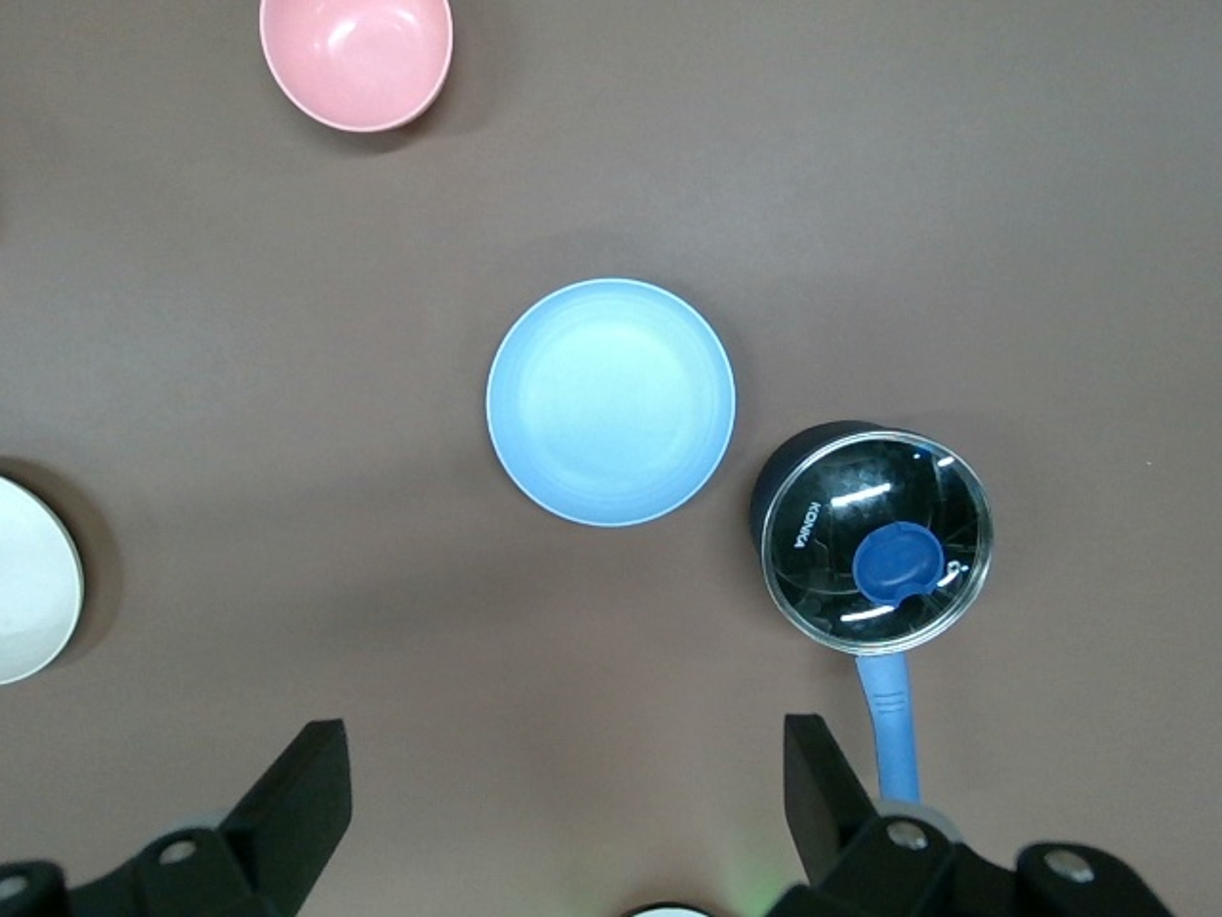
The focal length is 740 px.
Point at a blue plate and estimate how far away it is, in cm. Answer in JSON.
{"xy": [613, 400], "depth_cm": 61.3}
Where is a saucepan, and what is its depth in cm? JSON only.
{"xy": [879, 541], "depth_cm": 49.3}
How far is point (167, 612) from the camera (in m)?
0.652
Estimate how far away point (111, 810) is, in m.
0.688
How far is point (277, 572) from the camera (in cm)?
64.5
